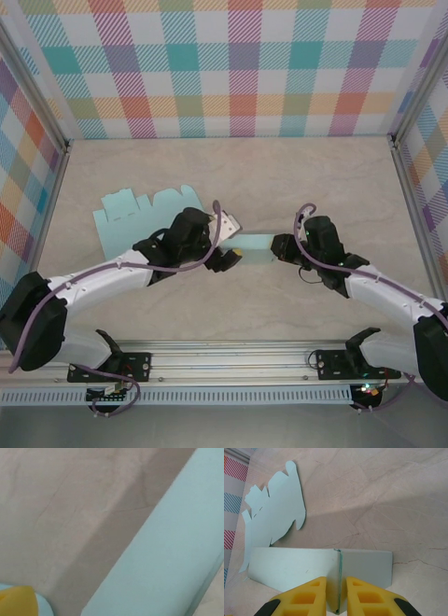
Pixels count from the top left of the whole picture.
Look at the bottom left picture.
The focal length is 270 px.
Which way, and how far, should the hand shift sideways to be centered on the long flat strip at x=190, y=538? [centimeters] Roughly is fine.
Right: 2 centimeters
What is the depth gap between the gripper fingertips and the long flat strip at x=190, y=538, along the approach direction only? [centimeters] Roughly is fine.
About 4 centimeters
